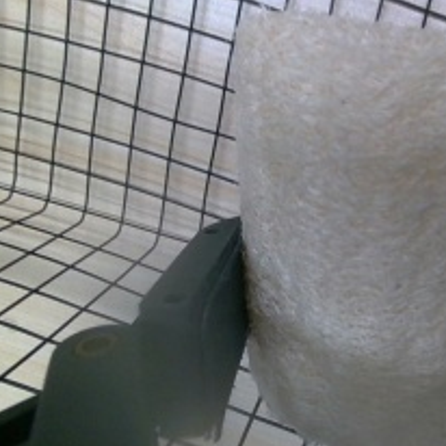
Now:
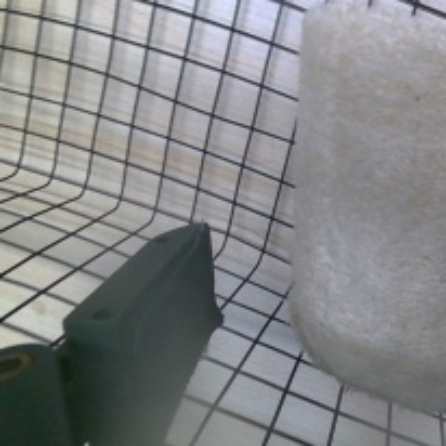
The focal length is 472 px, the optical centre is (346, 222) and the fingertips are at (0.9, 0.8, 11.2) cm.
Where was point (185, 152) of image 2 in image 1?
[149, 160]
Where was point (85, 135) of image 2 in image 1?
[45, 145]
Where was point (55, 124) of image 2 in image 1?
[12, 135]
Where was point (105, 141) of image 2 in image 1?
[65, 151]
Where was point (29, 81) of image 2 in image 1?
out of view
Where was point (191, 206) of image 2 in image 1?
[159, 216]
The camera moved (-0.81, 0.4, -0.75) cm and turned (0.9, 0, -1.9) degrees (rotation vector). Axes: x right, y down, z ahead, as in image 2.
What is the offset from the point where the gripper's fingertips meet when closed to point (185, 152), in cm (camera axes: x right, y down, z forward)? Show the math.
Match in image 1: (149, 160)
Lens distortion: small
Without the rotation = (149, 160) rotated by (-0.9, 0, 1.9) degrees = (151, 161)
Parallax in x = 151 - 185 = -34 px
Pixels from centre = 151 - 346 = -195 px
Depth = (focal length × move right - pixels from centre × move ahead) / parallax = (472 × (-0.81) - (-195) × (-0.75)) / (-34) = (-382.32 - 146.25) / (-34) = -528.57 / (-34) = 15.5 cm
Right of the camera = (x - centre x) × depth / focal length = (185 - 346) × 15.5 / 472 = -5.3 cm
Down from the camera = (y - centre y) × depth / focal length = (152 - 222) × 15.5 / 472 = -2.3 cm
Offset = (right, down, depth) - fingertips = (-5.3, -2.3, 15.5) - (0.9, 0.8, 11.2) = (-6.2, -3.1, 4.3) cm
Would closing now pinch that exact spot? no
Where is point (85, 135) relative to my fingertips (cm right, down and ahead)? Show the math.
Match in image 1: (45, 145)
Lens distortion: small
Without the rotation = (45, 145) rotated by (-0.9, 0, 1.9) degrees = (48, 143)
Parallax in x = 48 - 85 = -37 px
Pixels from centre = 48 - 346 = -298 px
Depth = (focal length × move right - pixels from centre × move ahead) / parallax = (472 × (-0.81) - (-298) × (-0.75)) / (-37) = (-382.32 - 223.5) / (-37) = -605.82 / (-37) = 16.4 cm
Right of the camera = (x - centre x) × depth / focal length = (85 - 346) × 16.4 / 472 = -9.1 cm
Down from the camera = (y - centre y) × depth / focal length = (135 - 222) × 16.4 / 472 = -3.0 cm
Offset = (right, down, depth) - fingertips = (-9.1, -3.0, 16.4) - (0.9, 0.8, 11.2) = (-10.0, -3.8, 5.2) cm
Would closing now pinch that exact spot? no
